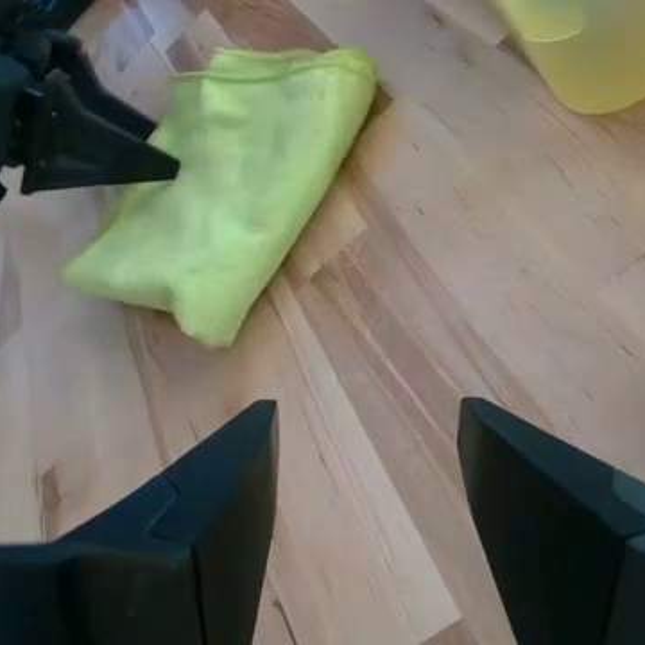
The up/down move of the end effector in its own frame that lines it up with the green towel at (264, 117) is 5.1 cm up.
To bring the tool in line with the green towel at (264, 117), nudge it left.
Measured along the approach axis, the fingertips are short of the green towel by 21.5 cm.
